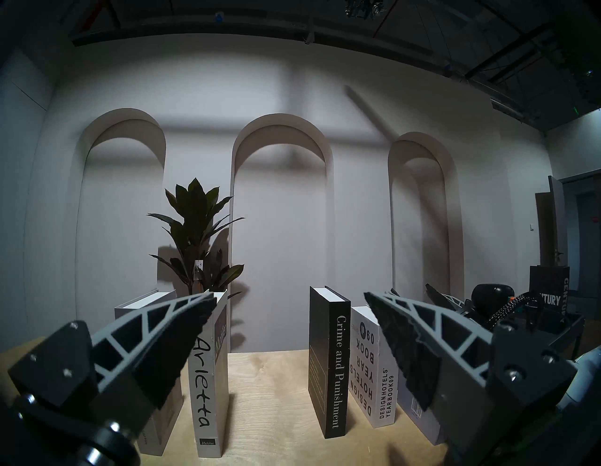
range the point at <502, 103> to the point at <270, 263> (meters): 3.68
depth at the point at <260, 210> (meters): 1.87
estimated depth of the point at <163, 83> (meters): 1.63
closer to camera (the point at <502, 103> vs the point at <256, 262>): point at <256, 262>
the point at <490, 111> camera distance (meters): 2.24
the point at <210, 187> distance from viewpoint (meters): 1.63
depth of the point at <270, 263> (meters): 1.85
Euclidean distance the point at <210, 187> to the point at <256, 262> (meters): 0.68
